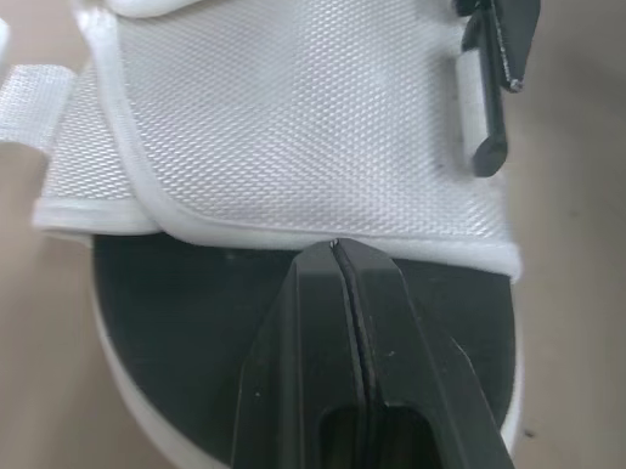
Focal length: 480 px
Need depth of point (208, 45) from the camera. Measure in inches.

roughly 4.7 in

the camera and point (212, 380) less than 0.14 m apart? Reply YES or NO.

YES

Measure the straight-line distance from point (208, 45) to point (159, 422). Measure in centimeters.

roughly 8.9 cm

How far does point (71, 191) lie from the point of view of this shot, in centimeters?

roughly 10.8 cm

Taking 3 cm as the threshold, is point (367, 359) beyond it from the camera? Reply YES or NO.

YES

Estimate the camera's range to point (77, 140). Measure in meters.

roughly 0.116 m

